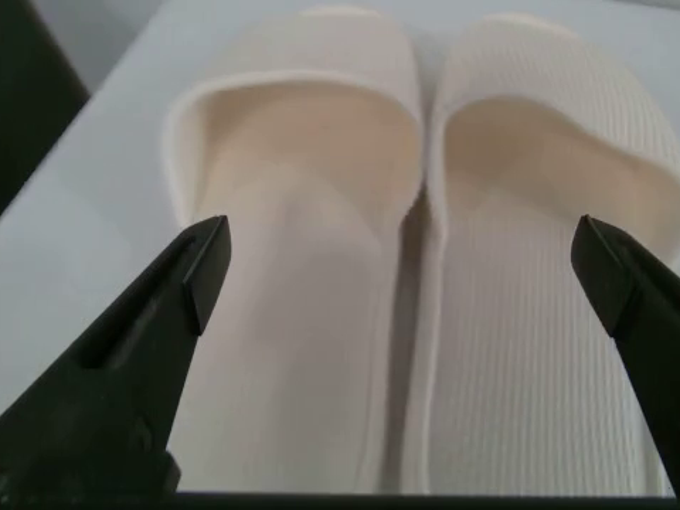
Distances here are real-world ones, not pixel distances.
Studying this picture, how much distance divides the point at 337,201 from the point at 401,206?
0.107ft

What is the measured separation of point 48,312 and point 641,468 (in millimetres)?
250

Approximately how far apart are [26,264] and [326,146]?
15.8cm

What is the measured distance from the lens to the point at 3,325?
0.210m

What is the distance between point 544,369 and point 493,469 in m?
0.047

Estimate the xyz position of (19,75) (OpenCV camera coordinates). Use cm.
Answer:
(-30.2, -17.0, 45.7)

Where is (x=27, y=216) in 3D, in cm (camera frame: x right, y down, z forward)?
(-15.7, -2.0, 24.4)

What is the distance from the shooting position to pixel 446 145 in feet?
0.838

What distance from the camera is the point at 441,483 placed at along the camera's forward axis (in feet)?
0.541

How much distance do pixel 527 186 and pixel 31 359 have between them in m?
0.243

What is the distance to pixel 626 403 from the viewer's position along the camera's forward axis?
0.176 m

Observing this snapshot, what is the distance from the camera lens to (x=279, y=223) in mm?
233

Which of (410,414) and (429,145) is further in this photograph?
(429,145)

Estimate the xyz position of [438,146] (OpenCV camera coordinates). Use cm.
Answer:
(5.3, -5.8, 24.5)

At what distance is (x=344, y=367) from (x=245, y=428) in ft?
0.145

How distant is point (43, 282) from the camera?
221mm

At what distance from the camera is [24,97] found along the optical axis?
1.531 ft

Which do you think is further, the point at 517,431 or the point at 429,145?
the point at 429,145

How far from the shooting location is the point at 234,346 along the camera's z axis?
7.79 inches

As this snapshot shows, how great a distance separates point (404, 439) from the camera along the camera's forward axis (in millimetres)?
174
